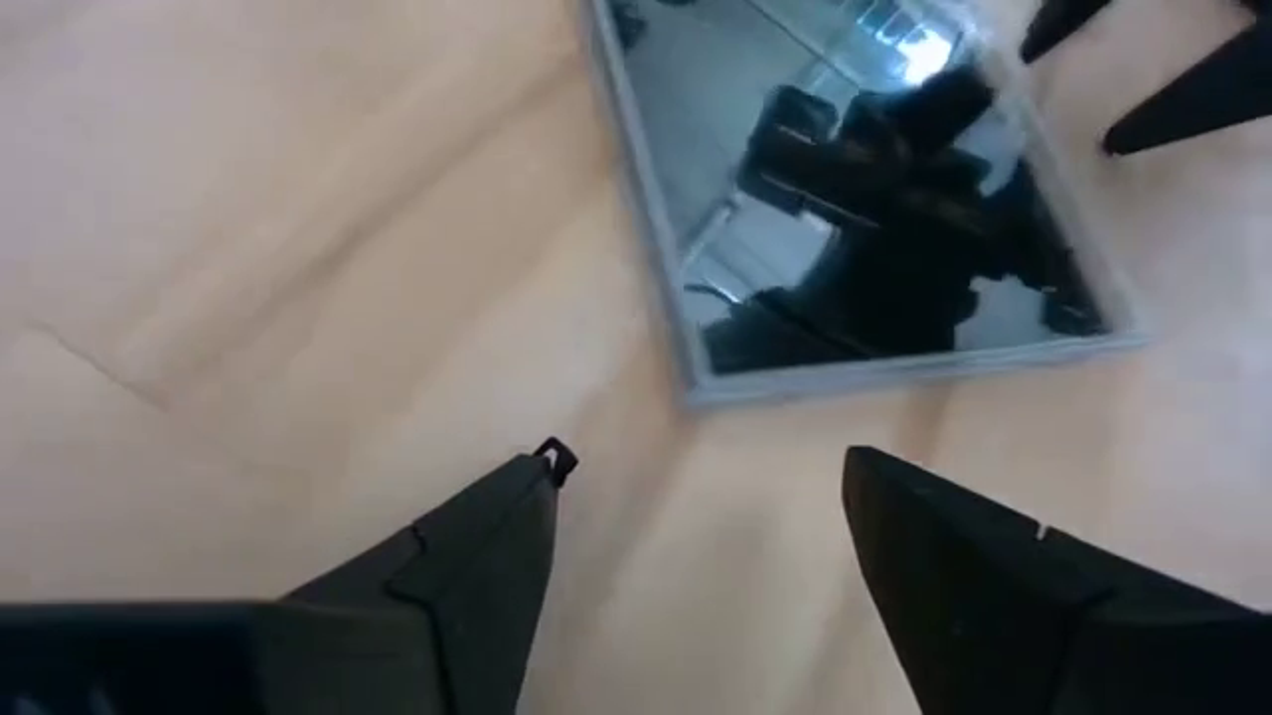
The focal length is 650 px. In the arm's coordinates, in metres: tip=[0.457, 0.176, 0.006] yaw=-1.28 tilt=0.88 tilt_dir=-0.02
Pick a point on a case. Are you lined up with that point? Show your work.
Case: pixel (873, 189)
Spot straight below the gripper: (684, 481)
Offset right in the picture ≈ 0.053 m
Offset up in the picture ≈ 0.081 m
Picture right, in the arm's axes = (cos(yaw), sin(yaw)) = (cos(-1.28), sin(-1.28)) = (0.287, -0.958)
Picture up, in the arm's axes = (-sin(yaw), cos(yaw)) = (0.958, 0.287)
Move = offset right · picture right + offset up · picture up = 0.053 · (0.287, -0.958) + 0.081 · (0.958, 0.287) = (0.093, -0.028) m
Target = tip + move = (0.457, 0.176) + (0.093, -0.028) = (0.550, 0.148) m
Distance to move = √(0.093² + (-0.028)²) = 0.097 m
Lined up (within 0.02 m)? 0.097 ≥ 0.02, so no
